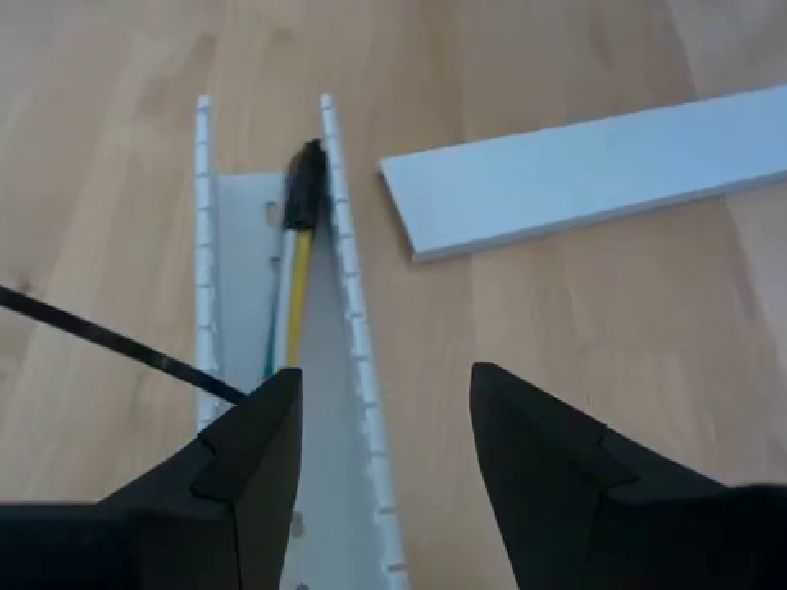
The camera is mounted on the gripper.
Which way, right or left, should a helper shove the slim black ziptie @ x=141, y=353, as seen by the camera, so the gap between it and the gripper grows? left
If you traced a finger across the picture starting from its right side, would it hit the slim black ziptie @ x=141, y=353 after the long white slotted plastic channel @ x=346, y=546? yes
